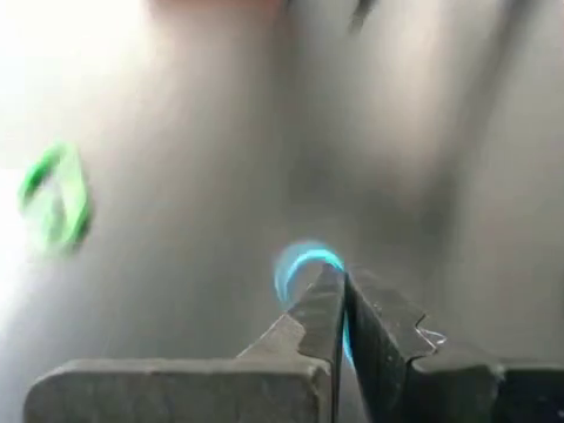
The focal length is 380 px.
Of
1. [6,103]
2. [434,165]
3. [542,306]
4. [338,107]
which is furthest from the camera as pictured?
[6,103]

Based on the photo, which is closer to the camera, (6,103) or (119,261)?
(119,261)

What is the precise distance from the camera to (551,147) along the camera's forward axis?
0.220 m

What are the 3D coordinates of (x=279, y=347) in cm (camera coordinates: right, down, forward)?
(0.0, 2.2, 6.2)

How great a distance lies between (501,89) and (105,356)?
0.951 feet

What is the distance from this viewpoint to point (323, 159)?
0.241 metres

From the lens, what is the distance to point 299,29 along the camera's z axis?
1.008 feet

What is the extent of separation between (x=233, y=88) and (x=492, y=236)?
0.201 metres

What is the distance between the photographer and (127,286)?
0.218 m

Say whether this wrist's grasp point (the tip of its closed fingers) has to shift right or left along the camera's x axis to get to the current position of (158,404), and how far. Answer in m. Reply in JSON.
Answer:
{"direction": "left", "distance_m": 0.030}

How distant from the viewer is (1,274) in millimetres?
235

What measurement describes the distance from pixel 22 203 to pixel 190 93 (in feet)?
0.439

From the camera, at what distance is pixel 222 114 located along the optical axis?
0.272 metres

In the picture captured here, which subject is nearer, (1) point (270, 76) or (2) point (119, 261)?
(2) point (119, 261)

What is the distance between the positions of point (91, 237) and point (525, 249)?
249mm

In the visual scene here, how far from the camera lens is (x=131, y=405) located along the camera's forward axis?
1.46 inches

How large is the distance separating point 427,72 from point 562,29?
0.111 m

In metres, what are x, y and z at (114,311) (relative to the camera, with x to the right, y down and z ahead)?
(-0.090, 0.054, 0.211)

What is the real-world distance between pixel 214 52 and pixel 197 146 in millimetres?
95

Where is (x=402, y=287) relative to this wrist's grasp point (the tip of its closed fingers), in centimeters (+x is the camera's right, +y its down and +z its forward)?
(4.4, 1.9, 8.5)

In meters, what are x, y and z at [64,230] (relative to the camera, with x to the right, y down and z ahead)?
(-0.134, 0.012, 0.243)

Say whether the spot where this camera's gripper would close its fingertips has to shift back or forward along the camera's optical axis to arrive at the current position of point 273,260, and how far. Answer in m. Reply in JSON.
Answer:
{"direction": "forward", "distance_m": 0.103}

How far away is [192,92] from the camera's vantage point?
0.946ft

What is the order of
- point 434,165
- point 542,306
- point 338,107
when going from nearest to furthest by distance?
point 542,306, point 434,165, point 338,107

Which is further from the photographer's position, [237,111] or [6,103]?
[6,103]

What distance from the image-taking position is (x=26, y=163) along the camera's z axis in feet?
0.909

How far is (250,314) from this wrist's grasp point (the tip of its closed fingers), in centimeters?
10.2
